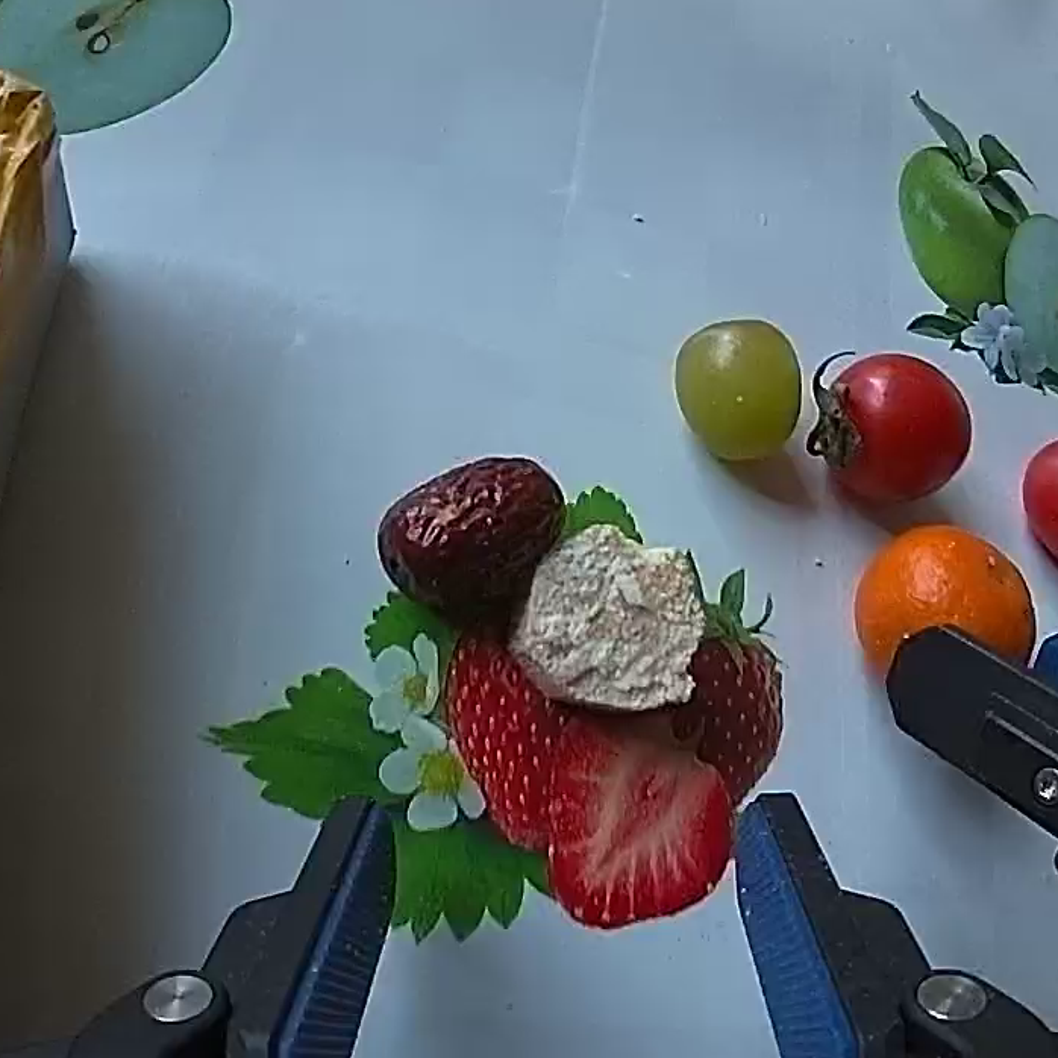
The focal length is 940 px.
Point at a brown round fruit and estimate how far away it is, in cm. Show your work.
Location: (461, 544)
Opposite edges: (423, 602), (514, 458)
Size in the image = √((514 - 423)² + (602 - 458)²) = 170 px
Real size ≈ 2.6 cm
Distance from the camera = focal length × real size / size in the image = 940 × 2.6 / 170 = 14.4 cm
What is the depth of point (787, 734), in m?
0.164
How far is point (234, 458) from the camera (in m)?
0.148
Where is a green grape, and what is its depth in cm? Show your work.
Location: (740, 379)
Opposite edges: (738, 320), (738, 460)
Size in the image = 460 - 320 = 140 px
Real size ≈ 2.6 cm
Distance from the camera = focal length × real size / size in the image = 940 × 2.6 / 140 = 17.5 cm
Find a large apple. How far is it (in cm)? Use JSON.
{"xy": [108, 25], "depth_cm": 15.8}
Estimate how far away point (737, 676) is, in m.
0.165
